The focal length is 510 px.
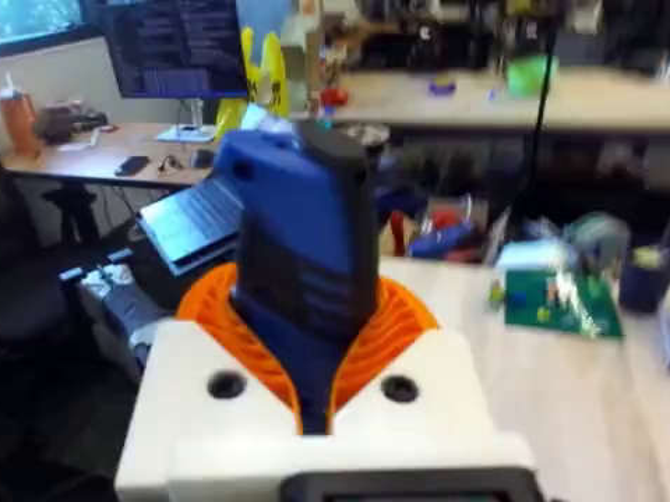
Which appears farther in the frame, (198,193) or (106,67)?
(106,67)

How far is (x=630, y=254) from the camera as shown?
80.6 centimetres

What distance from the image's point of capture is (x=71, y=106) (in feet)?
7.236

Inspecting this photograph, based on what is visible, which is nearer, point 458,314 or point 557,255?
point 458,314

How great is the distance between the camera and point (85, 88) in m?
2.543

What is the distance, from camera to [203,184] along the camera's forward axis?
1.299 metres

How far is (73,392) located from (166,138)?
1048 millimetres

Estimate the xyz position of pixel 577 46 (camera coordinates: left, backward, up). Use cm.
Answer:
(-277.6, -606.0, 236.2)

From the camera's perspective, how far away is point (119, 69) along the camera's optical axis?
199.1 centimetres

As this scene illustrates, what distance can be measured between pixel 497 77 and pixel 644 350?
2254 millimetres

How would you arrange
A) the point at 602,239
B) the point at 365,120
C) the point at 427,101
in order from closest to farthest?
1. the point at 602,239
2. the point at 365,120
3. the point at 427,101

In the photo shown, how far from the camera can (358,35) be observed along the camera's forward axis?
4389mm

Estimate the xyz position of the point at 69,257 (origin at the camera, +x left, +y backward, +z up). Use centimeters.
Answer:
(99.7, -184.8, -2.4)

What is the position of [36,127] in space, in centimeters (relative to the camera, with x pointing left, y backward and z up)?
(123.2, -202.0, 51.2)

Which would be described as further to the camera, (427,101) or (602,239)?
(427,101)

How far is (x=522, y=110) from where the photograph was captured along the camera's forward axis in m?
2.158

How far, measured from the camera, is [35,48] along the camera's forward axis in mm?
2261

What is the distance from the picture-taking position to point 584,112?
2129mm

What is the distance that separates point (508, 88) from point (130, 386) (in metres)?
2.134

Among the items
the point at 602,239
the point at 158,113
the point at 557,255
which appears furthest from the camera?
the point at 158,113

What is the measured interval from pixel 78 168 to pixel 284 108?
2.611 feet

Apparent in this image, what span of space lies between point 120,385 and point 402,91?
6.028 feet

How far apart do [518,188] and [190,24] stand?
1.804 metres
